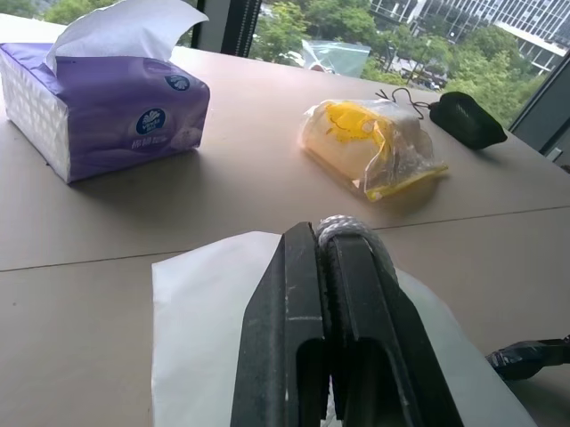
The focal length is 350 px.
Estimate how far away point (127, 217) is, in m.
0.234
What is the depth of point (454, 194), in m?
0.437
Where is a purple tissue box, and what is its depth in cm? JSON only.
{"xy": [105, 107], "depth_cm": 22.4}
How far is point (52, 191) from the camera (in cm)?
22.9
